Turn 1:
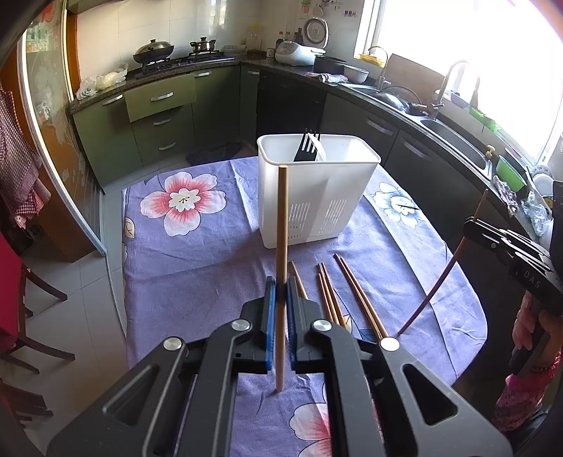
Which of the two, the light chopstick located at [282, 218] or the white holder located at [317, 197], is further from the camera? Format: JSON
{"result": "white holder"}
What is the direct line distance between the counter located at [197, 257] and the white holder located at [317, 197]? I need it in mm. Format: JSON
{"result_mm": 191}
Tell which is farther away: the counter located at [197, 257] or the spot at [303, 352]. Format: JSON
{"result": "counter located at [197, 257]"}
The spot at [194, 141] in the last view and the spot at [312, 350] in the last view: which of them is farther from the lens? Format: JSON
{"result": "spot at [194, 141] in the last view"}
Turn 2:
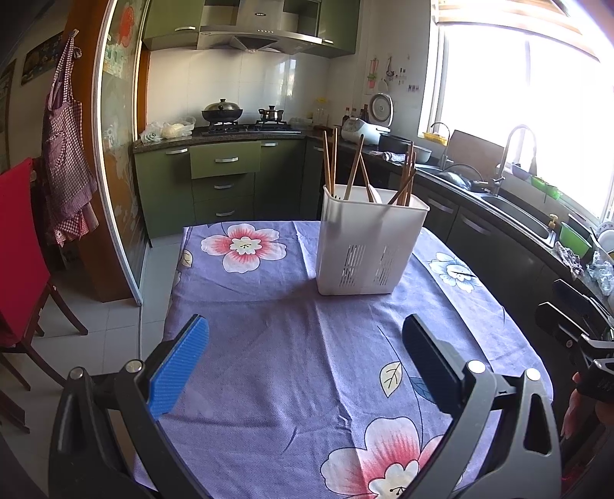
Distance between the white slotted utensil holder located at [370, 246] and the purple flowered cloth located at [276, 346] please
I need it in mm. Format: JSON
{"result_mm": 178}
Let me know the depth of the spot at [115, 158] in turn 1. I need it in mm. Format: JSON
{"result_mm": 1182}
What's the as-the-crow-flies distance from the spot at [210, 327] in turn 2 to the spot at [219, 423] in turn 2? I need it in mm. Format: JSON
{"result_mm": 131}
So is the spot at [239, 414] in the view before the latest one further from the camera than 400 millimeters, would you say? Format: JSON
{"result": false}
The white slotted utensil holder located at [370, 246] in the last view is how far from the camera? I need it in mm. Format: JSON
{"result_mm": 308}
